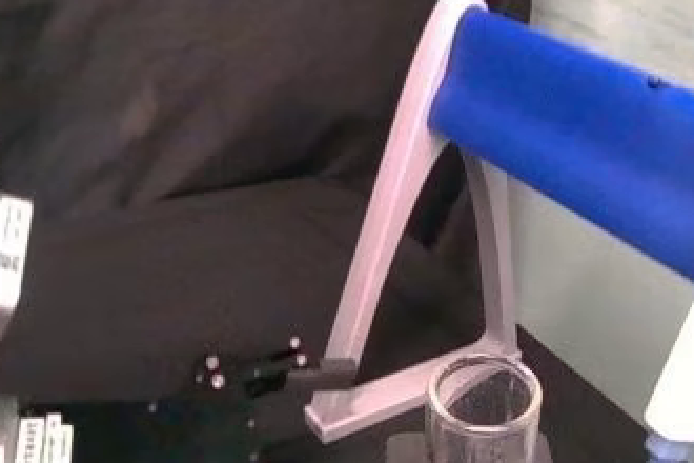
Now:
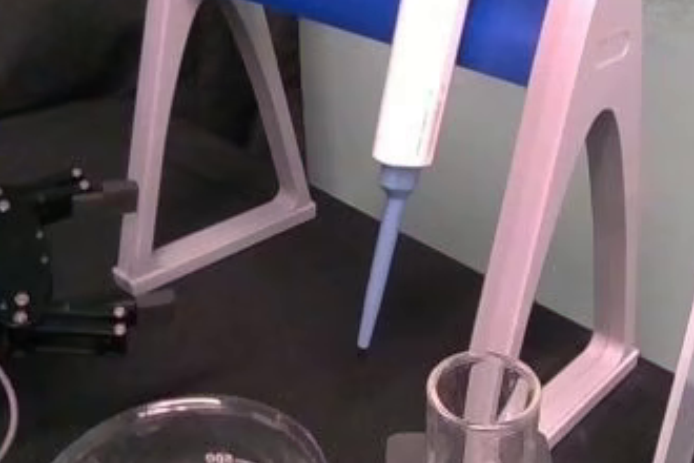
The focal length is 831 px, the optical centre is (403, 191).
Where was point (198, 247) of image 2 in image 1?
[396, 392]
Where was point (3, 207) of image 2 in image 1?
[217, 382]
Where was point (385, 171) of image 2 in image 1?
[657, 439]
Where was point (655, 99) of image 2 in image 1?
out of view
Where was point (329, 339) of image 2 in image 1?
out of view
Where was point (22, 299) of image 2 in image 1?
out of view
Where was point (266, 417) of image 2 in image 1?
out of view
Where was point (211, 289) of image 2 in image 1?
hidden
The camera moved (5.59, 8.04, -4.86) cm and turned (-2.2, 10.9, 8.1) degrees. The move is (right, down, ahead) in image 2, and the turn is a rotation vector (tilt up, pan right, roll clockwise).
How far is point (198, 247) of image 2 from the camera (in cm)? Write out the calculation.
Match in image 1: (396, 392)
Lens distortion: small
Corrected for the turn = (396, 392) rotated by (2.2, -10.9, -8.1) degrees = (264, 372)
Shift in y = 372 - 247 = 125 px
Pixels from centre = 372 - 191 = 181 px
Depth = (focal length × move down - pixels from centre × move ahead) / shift = (831 × 8.04 - 181 × (-4.86)) / 125 = (6681.24 - (-879.66)) / 125 = 7560.9 / 125 = 60.5 cm
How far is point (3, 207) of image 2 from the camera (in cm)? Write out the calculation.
Match in image 1: (217, 382)
Lens distortion: small
Corrected for the turn = (217, 382) rotated by (2.2, -10.9, -8.1) degrees = (73, 396)
Shift in y = 396 - 207 = 189 px
Pixels from centre = 396 - 191 = 205 px
Depth = (focal length × move down - pixels from centre × move ahead) / shift = (831 × 8.04 - 205 × (-4.86)) / 189 = (6681.24 - (-996.3)) / 189 = 7677.54 / 189 = 40.6 cm
